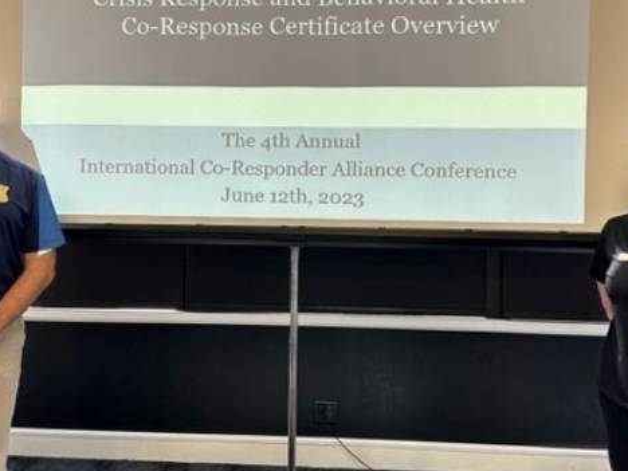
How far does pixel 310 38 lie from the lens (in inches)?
80.3

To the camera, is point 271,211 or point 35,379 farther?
point 35,379

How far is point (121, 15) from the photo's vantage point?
6.91ft

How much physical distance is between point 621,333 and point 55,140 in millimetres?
1948

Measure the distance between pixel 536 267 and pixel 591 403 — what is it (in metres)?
0.69

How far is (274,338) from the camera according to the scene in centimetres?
294

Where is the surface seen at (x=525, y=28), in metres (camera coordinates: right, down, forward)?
(0.72, -0.71, 1.96)

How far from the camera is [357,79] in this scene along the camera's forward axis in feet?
6.63

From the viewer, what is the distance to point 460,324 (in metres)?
2.80

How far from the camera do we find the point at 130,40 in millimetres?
2106

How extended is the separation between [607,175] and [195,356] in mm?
2041

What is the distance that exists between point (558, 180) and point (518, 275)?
3.20 feet

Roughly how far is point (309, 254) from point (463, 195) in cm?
107

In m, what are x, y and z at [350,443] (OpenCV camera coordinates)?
(0.18, 0.99, 2.89)

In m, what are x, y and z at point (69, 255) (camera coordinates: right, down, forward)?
(-1.22, 0.10, 3.02)

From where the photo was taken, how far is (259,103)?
6.78 ft

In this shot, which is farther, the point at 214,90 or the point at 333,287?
the point at 333,287

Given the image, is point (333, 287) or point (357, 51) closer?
point (357, 51)

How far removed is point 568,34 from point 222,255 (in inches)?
72.1

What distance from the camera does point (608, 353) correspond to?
1.67 meters

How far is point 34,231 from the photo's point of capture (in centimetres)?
187
